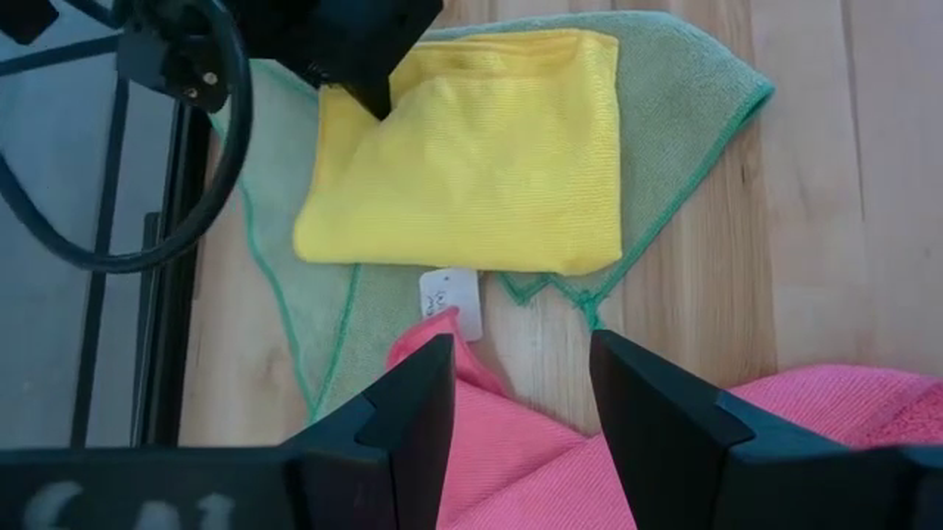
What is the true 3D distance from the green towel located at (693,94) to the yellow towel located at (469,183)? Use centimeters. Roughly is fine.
about 14 cm
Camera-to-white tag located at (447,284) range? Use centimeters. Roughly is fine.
about 29 cm
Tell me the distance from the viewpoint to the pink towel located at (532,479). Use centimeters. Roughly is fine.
about 26 cm
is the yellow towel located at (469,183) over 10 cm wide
yes
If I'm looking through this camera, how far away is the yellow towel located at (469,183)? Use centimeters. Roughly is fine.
about 27 cm
